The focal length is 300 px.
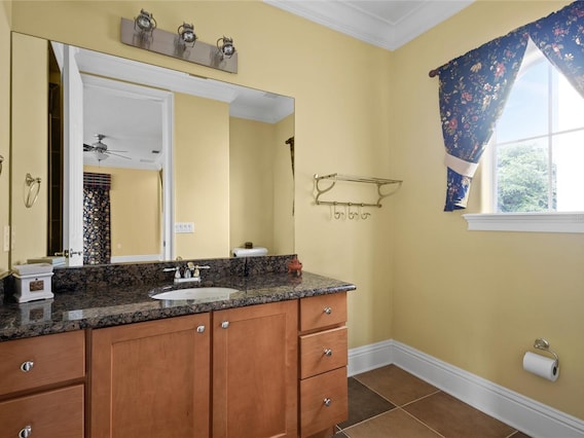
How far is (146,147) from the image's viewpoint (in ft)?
5.66

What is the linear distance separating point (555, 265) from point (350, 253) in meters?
1.24

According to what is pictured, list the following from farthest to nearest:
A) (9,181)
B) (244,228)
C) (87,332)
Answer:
(244,228) > (9,181) > (87,332)

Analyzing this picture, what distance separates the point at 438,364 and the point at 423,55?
7.84 ft

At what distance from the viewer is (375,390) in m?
2.26

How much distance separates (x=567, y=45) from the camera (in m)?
1.62

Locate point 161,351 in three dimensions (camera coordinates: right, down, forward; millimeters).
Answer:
(-526, 533, 1207)

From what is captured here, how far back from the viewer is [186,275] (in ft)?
5.77

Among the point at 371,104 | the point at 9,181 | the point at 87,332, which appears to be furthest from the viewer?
the point at 371,104

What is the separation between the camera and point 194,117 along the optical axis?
6.21 ft

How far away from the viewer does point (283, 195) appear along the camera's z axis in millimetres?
2198

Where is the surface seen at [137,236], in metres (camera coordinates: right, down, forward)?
(-0.88, 0.10, 1.70)

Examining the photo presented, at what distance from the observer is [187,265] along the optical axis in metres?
1.81

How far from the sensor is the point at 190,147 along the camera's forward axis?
6.15 ft

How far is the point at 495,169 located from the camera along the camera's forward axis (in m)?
2.07

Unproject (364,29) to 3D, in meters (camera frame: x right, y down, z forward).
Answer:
(0.59, -1.55, 2.51)

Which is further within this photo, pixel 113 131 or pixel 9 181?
pixel 113 131

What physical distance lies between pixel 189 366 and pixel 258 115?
160 cm

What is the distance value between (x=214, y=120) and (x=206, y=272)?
983mm

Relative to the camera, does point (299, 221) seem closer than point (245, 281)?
No

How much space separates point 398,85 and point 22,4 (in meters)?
2.55

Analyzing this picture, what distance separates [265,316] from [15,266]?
3.68 ft

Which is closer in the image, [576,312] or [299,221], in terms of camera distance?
[576,312]
